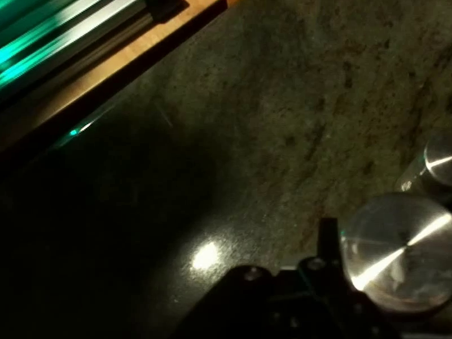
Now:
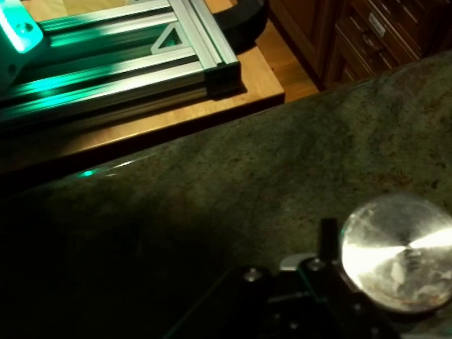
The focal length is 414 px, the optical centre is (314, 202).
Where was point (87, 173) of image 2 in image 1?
[76, 129]
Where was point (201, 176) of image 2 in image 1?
[182, 99]
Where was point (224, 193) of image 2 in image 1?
[208, 108]
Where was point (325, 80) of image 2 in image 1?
out of view
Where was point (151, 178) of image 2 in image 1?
[139, 113]
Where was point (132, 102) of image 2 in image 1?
[88, 48]
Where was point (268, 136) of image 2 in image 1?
[227, 43]
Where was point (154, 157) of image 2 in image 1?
[133, 94]
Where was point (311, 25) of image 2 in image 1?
out of view
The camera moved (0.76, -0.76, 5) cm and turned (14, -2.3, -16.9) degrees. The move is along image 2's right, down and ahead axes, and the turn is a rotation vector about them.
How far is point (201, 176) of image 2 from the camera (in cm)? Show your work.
In image 1: (182, 99)
Lens distortion: small
Without the rotation = (182, 99) rotated by (-14, 2.3, 16.9) degrees = (224, 172)
Shift in x = 224 - 201 = 23 px
Pixels from centre = 224 - 314 = -90 px
Depth = (focal length * move right - pixels from centre * move ahead) / shift = (414 * 0.76 - (-90) * 5) / 23 = (314.64 - (-450)) / 23 = 764.64 / 23 = 33.2 cm
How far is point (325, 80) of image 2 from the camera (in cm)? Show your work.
In image 1: out of view, so can't triangulate
Depth by eye ~ 141.6 cm
